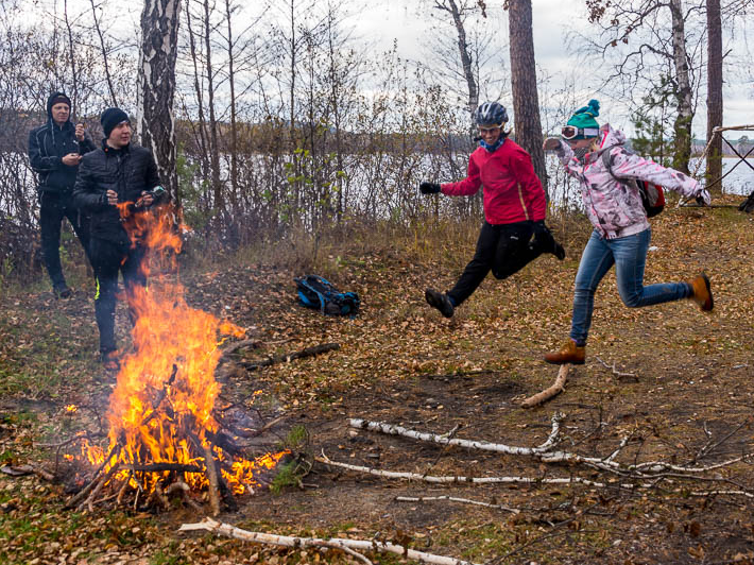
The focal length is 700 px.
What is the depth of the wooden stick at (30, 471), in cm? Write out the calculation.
Opposite edges: (0, 468), (54, 475)
Actual span: about 37.4 cm
Span in pixels = sqrt((54 - 0)^2 + (475 - 468)^2) = 54 px
Distance from the camera = focal length * actual span / span in pixels = 700 * 37.4 / 54 = 484.8 cm
